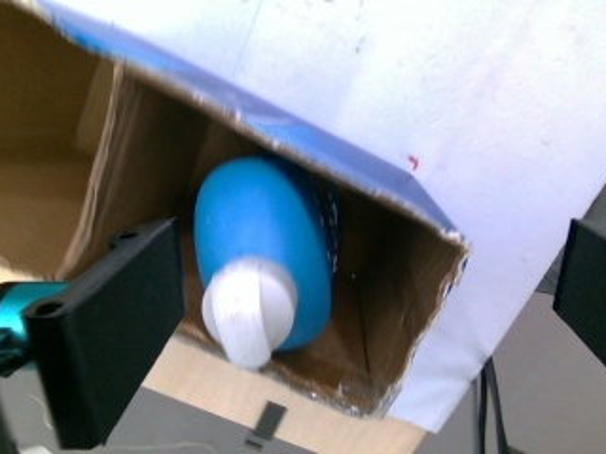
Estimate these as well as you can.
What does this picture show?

A wrist or gripper camera looks at a blue bottle with a white cap lying in an open cardboard compartment, with black gripper fingers at both sides.

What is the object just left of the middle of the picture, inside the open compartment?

A blue bottle with a white cap

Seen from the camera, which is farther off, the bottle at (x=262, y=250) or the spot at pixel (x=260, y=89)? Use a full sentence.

Comparing the bottle at (x=262, y=250) with the spot at pixel (x=260, y=89), the object at greater depth is the spot at pixel (x=260, y=89).

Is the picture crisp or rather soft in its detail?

Rather soft and slightly blurry

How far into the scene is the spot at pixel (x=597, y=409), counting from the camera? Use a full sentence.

The z-distance from the camera to the spot at pixel (x=597, y=409) is 107.2 centimeters.

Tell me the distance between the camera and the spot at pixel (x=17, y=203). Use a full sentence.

The distance from the camera to the spot at pixel (x=17, y=203) is 22.2 centimeters.

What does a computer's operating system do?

It manages the computer's hardware and lets other programs run.

